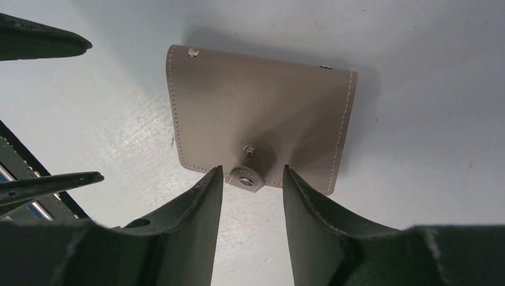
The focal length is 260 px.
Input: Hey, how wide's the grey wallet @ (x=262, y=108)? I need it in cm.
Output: 10.2 cm, roughly.
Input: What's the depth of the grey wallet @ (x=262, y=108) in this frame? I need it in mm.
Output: The grey wallet @ (x=262, y=108) sits about 141 mm away.
